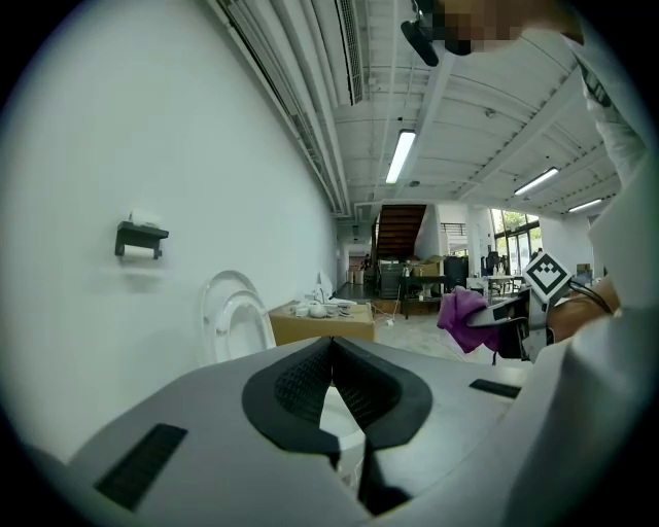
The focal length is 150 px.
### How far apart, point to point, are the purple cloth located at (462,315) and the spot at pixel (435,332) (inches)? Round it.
101 in

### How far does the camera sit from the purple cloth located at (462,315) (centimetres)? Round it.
20 cm

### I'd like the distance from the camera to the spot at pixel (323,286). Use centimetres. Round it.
266 cm

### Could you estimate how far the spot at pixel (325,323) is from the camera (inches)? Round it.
39 in

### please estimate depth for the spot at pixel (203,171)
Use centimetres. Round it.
59 cm

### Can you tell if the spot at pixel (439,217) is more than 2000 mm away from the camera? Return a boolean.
True

